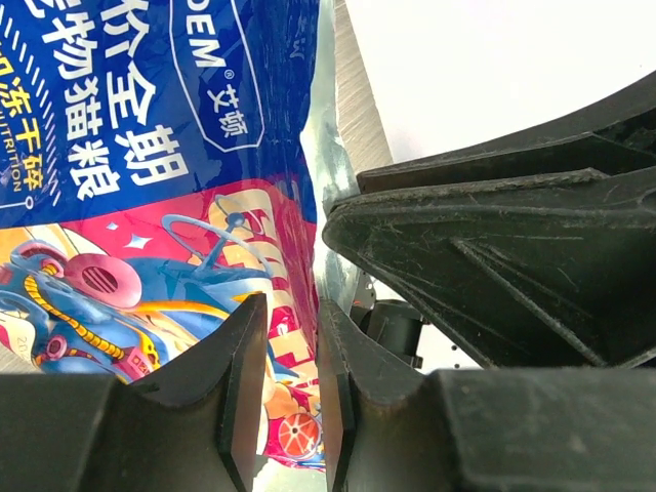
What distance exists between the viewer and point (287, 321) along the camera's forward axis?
187 millimetres

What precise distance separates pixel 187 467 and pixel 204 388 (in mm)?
16

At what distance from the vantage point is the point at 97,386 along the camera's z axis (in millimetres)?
32

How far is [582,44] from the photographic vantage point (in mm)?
528

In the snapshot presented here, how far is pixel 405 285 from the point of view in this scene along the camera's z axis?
13.3 cm

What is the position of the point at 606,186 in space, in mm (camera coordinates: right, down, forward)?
(66, -14, 110)

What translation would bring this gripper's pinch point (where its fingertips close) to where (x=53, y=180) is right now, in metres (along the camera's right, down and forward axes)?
(-0.094, -0.044, 0.018)

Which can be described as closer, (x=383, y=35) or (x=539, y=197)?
(x=539, y=197)

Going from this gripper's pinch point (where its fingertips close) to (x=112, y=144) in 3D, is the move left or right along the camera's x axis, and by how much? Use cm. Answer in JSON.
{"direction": "left", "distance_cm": 6.5}

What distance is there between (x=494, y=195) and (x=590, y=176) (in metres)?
0.02

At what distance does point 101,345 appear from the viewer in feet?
0.74

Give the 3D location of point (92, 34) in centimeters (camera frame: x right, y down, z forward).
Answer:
(-7.9, -7.1, 14.3)

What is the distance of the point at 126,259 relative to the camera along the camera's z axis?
0.583 ft

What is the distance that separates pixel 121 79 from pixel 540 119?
580mm

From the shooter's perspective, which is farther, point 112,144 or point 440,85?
point 440,85

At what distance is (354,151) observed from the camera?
0.63 meters

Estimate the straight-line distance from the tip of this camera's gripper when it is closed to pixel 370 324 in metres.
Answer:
0.39

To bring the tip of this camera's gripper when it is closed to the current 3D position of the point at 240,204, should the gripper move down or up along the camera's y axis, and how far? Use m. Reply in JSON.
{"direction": "up", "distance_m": 0.035}

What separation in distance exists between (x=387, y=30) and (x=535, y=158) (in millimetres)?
574

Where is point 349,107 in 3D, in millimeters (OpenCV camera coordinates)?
(28, -191, 612)

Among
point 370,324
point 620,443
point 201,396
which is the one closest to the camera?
point 620,443

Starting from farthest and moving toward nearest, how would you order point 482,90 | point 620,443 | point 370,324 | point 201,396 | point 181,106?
point 482,90 > point 370,324 > point 181,106 > point 201,396 > point 620,443

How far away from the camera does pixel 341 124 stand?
0.60 meters

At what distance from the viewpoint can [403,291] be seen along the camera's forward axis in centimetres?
13.3

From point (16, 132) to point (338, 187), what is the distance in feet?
0.43

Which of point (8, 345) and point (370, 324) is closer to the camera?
point (8, 345)

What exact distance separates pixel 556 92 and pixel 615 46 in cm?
7.5
